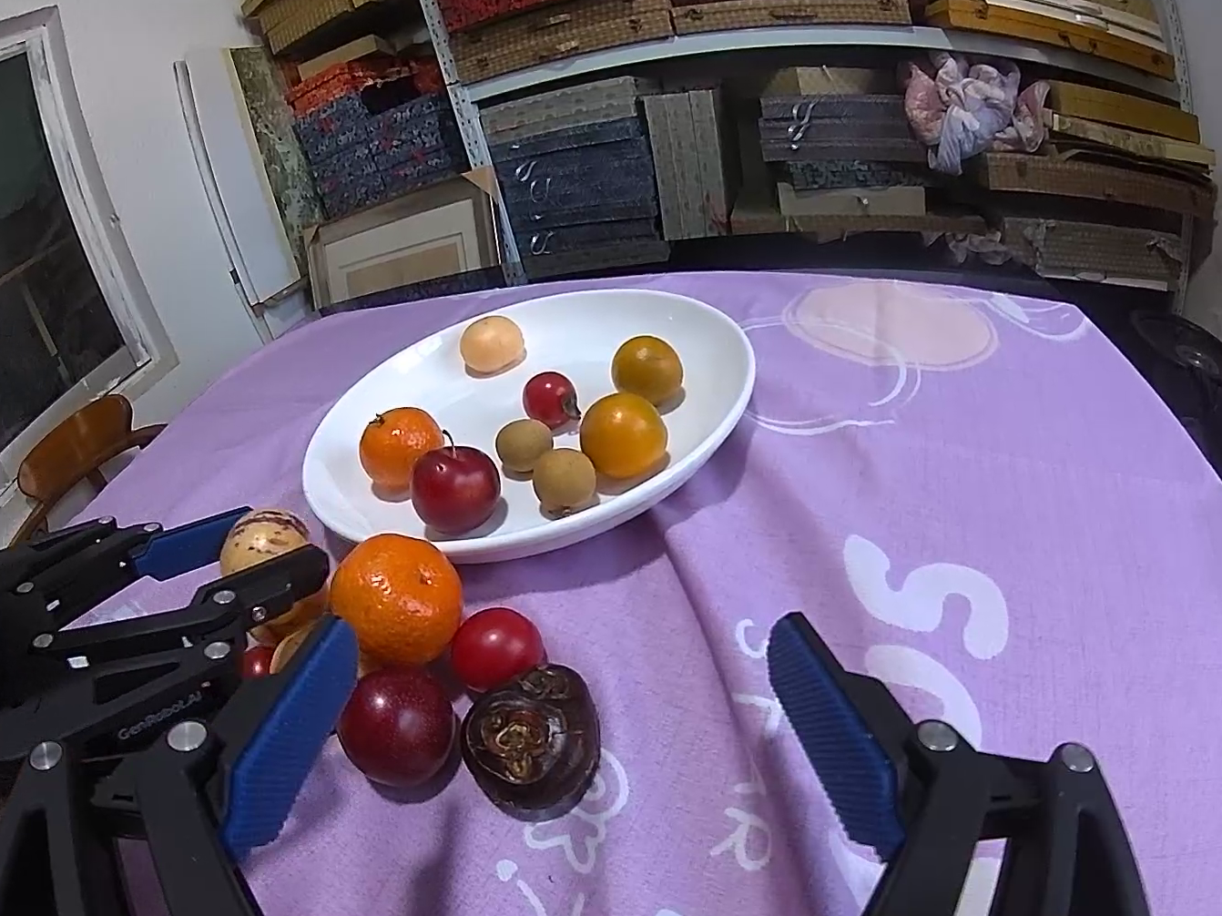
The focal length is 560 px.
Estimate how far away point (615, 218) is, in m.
1.281
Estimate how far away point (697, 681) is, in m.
0.176
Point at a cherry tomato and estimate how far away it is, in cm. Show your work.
Location: (496, 646)
Opposite edges: (452, 667), (535, 625)
Apparent size = √((535 - 452)² + (667 - 625)²) = 93 px
Physical size ≈ 3.3 cm
Depth = focal length · physical size / apparent size = 560 · 3.3 / 93 = 19.9 cm
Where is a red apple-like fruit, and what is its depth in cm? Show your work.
Location: (456, 482)
Opposite edges: (411, 480), (497, 499)
Apparent size = √((497 - 411)² + (499 - 480)²) = 88 px
Physical size ≈ 3.9 cm
Depth = focal length · physical size / apparent size = 560 · 3.9 / 88 = 24.8 cm
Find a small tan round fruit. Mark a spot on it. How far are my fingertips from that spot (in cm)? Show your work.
Where the fingertips would meet: pixel (566, 625), depth ≈ 12.9 cm
Small tan round fruit: pixel (562, 473), depth ≈ 23.5 cm
Ahead = object depth - fingertip depth = 23.5 - 12.9 = 10.6 cm
Right of the fingertips ≈ -0.1 cm
Down from the fingertips ≈ -3.6 cm
Total distance = √(ahead² + right² + down²) = √(10.6² + (-0.1)² + (-3.6)²) = 11.2 cm
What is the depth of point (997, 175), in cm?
74.5
